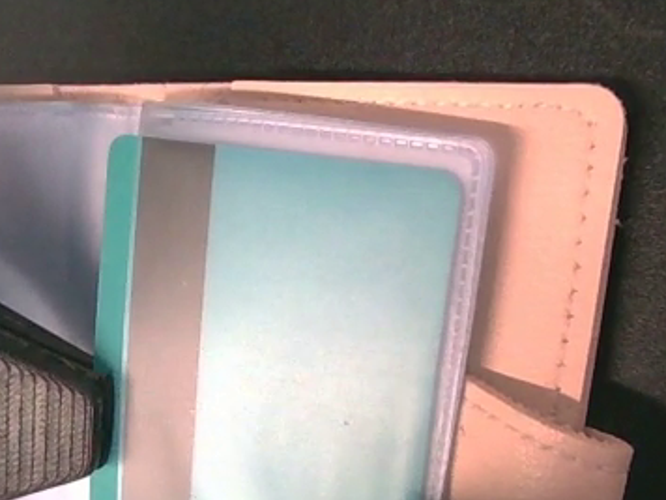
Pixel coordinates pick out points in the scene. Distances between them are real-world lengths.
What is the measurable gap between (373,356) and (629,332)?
0.032 meters

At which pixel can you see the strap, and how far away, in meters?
(547, 491), 0.084 meters

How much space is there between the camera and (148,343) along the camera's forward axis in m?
0.114

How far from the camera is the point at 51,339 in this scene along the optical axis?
11.7 centimetres

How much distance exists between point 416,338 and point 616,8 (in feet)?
0.154

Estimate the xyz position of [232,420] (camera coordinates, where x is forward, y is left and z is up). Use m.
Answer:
(0.107, 0.014, -0.025)

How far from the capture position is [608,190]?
84mm

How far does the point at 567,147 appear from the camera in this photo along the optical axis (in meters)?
0.087

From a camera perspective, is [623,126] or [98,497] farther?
[98,497]

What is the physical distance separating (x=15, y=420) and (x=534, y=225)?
0.078 metres

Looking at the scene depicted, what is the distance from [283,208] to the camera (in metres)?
0.101

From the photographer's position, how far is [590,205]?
0.086 metres

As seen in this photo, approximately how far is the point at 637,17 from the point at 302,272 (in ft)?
0.172

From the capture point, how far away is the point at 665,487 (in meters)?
0.082

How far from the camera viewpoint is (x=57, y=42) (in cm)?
15.4

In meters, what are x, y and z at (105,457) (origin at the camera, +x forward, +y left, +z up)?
(0.118, 0.036, -0.033)

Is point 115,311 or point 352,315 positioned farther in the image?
point 115,311

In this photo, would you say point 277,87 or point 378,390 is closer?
point 378,390
